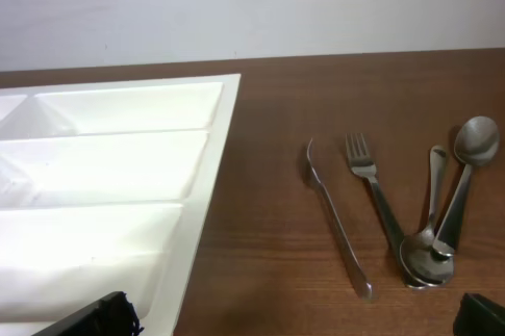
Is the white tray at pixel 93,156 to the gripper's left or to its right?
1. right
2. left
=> 2.
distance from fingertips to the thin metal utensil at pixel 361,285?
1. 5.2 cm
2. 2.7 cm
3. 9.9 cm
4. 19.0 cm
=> 4.
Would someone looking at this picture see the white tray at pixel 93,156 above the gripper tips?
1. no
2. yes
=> 2.
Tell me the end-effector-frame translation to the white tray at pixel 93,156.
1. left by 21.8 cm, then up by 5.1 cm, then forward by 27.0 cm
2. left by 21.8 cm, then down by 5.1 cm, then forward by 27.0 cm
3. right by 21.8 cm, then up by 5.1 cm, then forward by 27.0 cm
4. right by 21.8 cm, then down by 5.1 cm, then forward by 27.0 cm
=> 2.
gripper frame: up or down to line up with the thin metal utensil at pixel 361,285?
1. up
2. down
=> 2.
